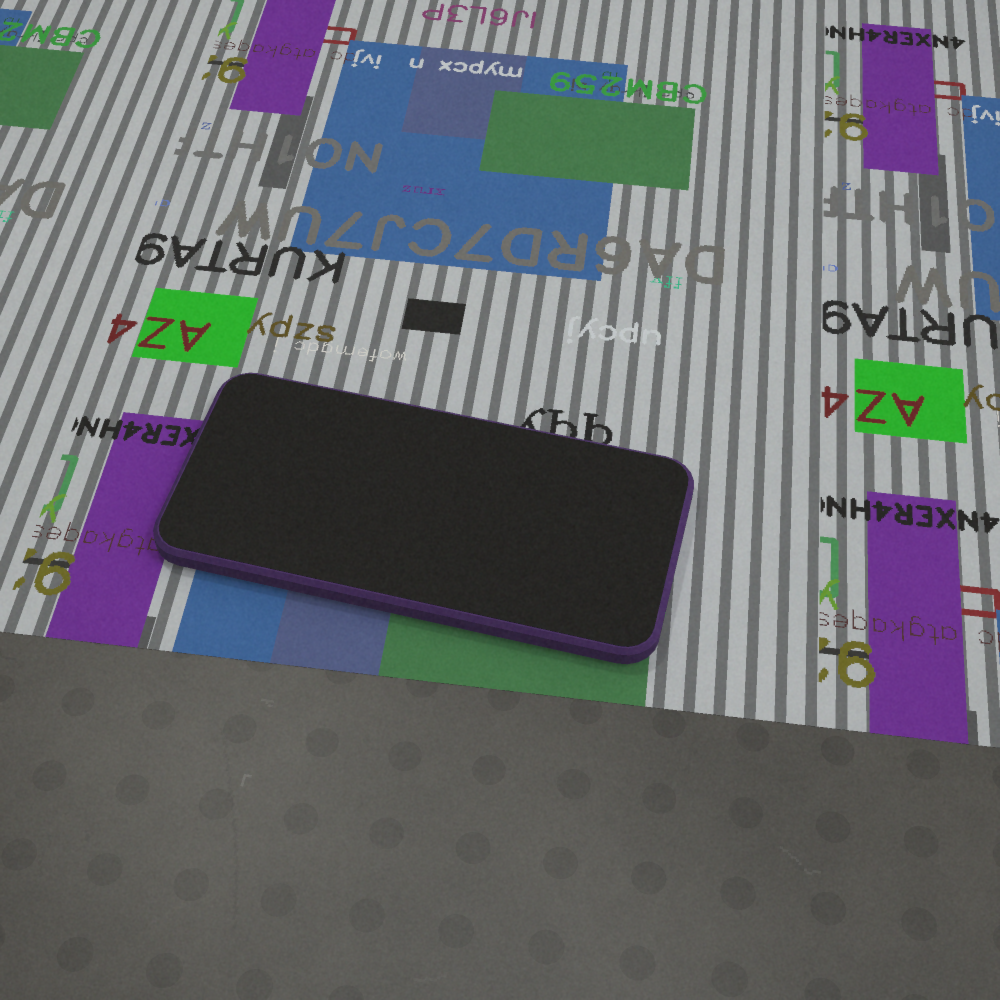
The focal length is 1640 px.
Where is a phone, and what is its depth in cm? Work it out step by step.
Position in the image: (431, 516)
Edges: (185, 458), (675, 567)
Size in pixels = √((675 − 185)² + (567 − 458)²) = 502 px
Real size ≈ 15.9 cm
Distance = focal length × real size / size in pixels = 1640 × 15.9 / 502 = 51.9 cm
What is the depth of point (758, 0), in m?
0.684
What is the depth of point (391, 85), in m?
0.648
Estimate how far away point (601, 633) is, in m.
0.484
